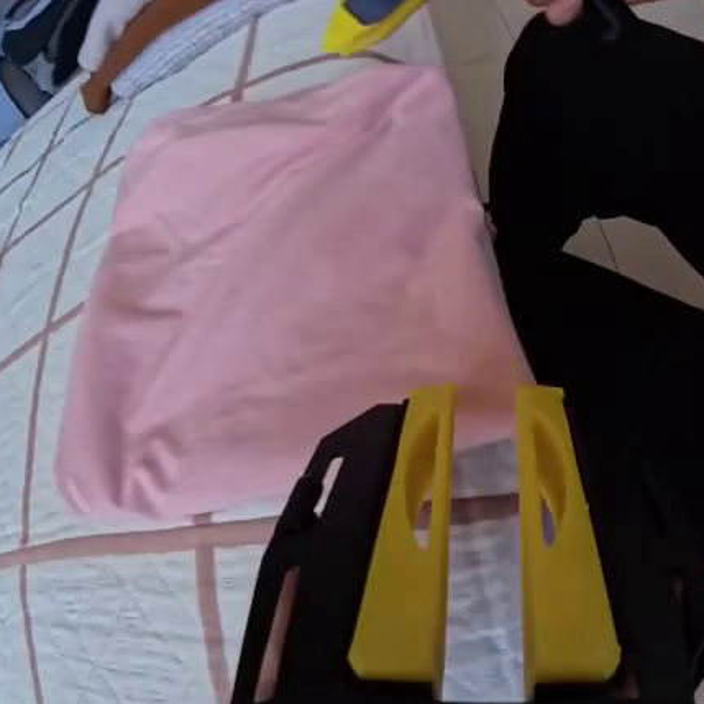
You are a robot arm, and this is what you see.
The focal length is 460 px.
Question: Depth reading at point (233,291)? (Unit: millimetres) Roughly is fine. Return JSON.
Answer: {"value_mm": 255}

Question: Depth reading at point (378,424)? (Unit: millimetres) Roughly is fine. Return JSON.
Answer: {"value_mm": 107}

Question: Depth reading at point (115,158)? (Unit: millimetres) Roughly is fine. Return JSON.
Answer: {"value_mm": 436}

